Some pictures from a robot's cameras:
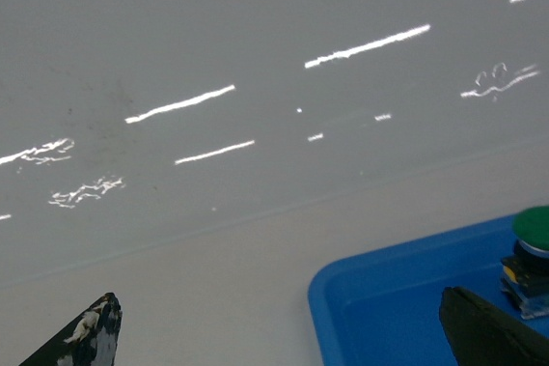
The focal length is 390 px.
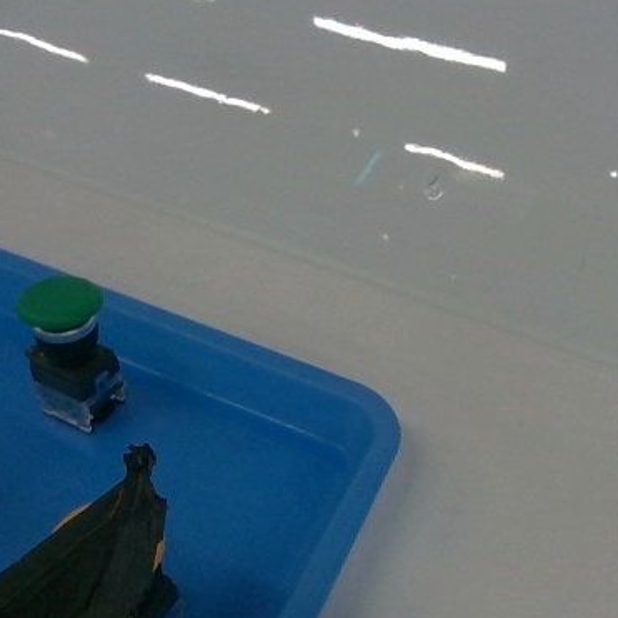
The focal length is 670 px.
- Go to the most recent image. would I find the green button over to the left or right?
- Left.
